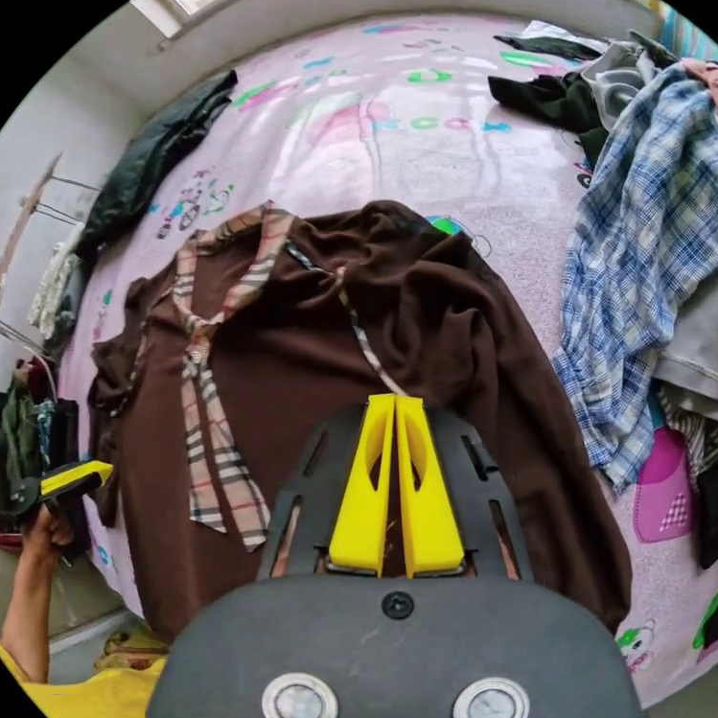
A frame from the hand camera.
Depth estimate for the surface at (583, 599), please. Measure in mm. 139 millimetres
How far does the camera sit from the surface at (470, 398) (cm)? 22.3 centimetres
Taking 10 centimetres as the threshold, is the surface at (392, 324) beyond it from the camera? yes
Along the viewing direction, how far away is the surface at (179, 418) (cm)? 34.9 centimetres
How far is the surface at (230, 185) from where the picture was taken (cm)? 45.3 centimetres
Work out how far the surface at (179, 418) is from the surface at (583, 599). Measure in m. 0.571 metres
